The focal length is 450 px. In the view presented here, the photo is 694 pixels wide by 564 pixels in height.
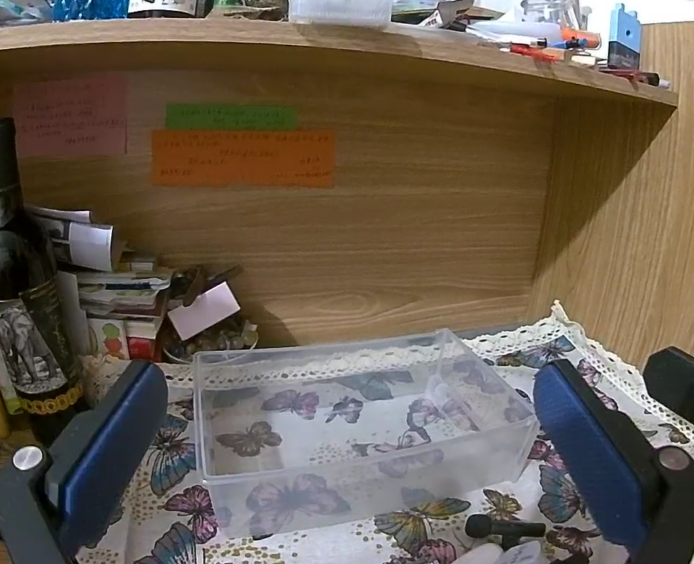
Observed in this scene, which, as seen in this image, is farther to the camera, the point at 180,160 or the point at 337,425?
the point at 180,160

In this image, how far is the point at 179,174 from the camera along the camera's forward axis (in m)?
0.46

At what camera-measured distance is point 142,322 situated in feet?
1.30

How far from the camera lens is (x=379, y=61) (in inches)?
12.13

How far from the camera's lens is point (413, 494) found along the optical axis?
312mm

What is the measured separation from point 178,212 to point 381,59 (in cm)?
29.0

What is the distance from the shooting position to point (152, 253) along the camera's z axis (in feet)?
1.55

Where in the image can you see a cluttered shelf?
[280, 38]

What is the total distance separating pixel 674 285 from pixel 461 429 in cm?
27.8

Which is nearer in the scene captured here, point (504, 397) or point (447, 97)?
point (504, 397)

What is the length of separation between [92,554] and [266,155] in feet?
1.40

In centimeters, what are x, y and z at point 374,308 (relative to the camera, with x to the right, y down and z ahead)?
(3.6, 3.5, 58.5)

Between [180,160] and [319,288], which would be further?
[319,288]

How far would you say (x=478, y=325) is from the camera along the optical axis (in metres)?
0.64

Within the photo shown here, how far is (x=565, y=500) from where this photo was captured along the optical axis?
1.037ft

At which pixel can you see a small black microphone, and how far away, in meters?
[504, 530], 0.277 meters

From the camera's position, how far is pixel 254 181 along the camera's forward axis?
48.2 cm

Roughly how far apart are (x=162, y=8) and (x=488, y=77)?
0.916ft

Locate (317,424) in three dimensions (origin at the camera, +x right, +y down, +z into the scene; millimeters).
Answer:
(-28, 140, 417)

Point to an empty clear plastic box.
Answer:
[359, 443]

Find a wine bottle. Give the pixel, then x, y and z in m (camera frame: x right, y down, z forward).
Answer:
(23, 291), at (-0.246, 0.014, 0.273)
